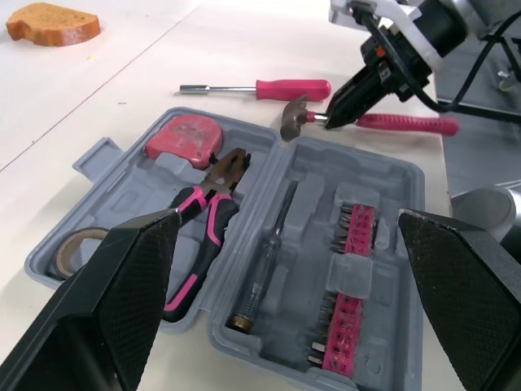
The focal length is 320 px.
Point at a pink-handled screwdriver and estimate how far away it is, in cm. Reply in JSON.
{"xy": [279, 90], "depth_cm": 36.2}
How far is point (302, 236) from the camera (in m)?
0.235
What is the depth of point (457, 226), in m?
0.078
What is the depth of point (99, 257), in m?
0.066
